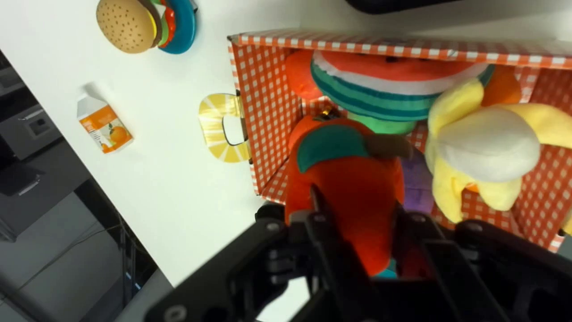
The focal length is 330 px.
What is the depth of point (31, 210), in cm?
224.2
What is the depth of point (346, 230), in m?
0.134
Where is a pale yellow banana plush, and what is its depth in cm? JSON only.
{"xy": [487, 142], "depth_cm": 19.8}
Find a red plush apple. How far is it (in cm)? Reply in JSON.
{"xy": [358, 179], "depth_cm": 14.8}
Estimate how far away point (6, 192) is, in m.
1.914
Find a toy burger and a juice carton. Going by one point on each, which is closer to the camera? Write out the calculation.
Toy burger: pixel (125, 27), depth ≈ 35.1 cm
Juice carton: pixel (105, 125), depth ≈ 56.1 cm
Compare the depths: 35.1 < 56.1
Closer: toy burger
